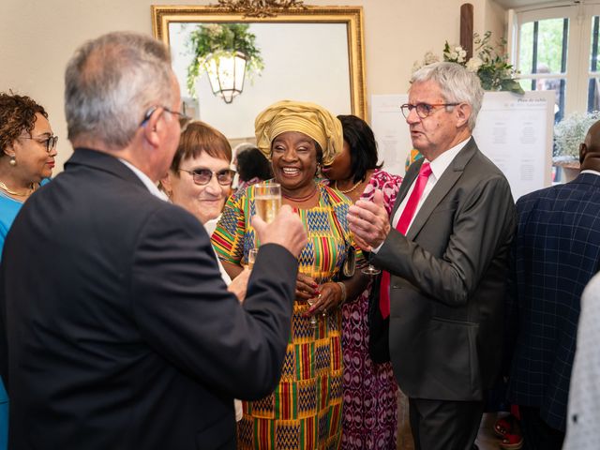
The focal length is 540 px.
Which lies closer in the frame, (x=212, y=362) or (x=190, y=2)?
(x=212, y=362)

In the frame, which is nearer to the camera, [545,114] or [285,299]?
[285,299]

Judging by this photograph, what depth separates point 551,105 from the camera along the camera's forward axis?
400cm

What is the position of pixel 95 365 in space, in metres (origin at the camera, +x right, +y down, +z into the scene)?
(-0.39, 0.27, 1.04)

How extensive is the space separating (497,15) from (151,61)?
4295mm

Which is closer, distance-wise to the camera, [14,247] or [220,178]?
[14,247]

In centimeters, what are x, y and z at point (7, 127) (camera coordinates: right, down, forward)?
(-123, -41, 230)

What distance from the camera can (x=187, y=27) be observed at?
3.93 meters

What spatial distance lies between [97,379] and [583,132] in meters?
4.47

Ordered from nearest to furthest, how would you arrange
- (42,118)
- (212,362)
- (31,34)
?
(212,362)
(42,118)
(31,34)

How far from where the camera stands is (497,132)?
4020 millimetres

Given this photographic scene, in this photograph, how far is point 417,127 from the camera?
6.98ft

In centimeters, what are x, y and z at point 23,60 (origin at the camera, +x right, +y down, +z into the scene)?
(-181, -108, 357)

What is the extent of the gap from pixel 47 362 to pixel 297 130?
147 centimetres

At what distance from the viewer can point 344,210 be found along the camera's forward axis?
2.40 meters

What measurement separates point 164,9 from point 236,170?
1242 millimetres

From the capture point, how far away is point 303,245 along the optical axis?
1342 millimetres

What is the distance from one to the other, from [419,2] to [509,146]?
1.32 metres

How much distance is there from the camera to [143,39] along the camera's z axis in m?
1.12

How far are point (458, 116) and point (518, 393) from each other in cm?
123

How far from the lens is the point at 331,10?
4023 mm

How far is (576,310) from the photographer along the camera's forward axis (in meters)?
2.16

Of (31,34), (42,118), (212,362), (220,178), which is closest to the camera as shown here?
(212,362)
